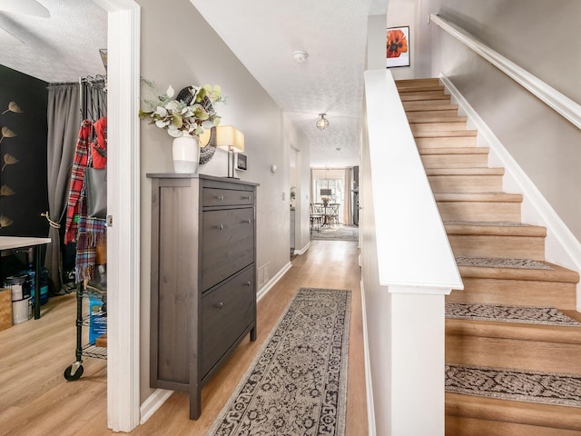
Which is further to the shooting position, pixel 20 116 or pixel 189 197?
pixel 20 116

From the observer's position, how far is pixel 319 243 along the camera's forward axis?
7.45 meters

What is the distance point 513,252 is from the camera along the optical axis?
5.25 ft

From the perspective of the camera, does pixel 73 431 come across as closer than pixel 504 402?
No

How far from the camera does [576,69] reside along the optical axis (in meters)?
1.33

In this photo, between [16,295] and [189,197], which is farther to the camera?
[16,295]

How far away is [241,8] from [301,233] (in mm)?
4647

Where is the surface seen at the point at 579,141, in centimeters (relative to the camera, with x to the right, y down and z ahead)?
(137, -36, 133)

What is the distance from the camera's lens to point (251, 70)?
9.95 feet

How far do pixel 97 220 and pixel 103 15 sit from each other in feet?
4.95

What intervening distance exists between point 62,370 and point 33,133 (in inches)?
109

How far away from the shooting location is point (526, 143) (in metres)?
1.78

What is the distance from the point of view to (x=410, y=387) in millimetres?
673

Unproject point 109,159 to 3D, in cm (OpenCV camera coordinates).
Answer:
(-90, -29, 139)

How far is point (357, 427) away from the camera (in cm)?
141

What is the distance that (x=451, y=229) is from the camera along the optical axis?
63.1 inches

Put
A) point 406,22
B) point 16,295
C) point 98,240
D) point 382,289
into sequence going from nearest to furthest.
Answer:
point 382,289 < point 98,240 < point 16,295 < point 406,22

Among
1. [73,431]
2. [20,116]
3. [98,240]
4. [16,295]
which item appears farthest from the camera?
[20,116]

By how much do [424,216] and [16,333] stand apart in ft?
10.4

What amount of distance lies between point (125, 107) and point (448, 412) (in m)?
1.86

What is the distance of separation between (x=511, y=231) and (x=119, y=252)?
2.11m

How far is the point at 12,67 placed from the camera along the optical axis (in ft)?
9.53

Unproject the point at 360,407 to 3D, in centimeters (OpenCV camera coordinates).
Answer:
(39, 104, 154)
